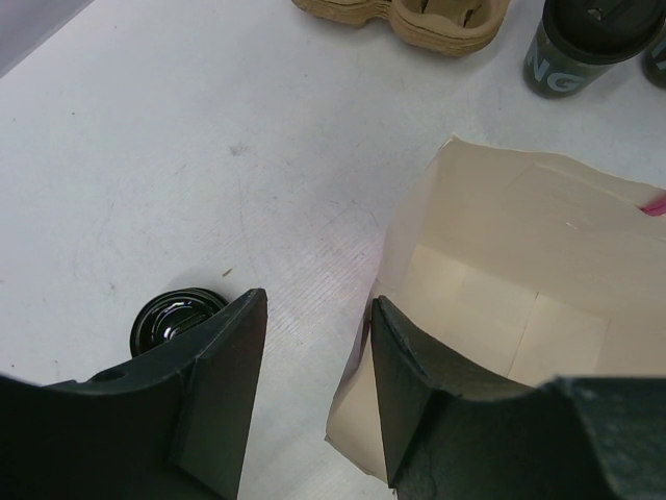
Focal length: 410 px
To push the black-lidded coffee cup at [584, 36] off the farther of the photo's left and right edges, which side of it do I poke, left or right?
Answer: right
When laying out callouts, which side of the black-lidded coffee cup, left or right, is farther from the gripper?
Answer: right
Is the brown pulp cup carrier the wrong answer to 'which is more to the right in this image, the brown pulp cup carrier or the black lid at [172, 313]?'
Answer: no
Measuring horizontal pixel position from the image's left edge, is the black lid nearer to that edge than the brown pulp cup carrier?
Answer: yes
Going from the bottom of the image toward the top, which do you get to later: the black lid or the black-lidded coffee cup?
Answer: the black-lidded coffee cup
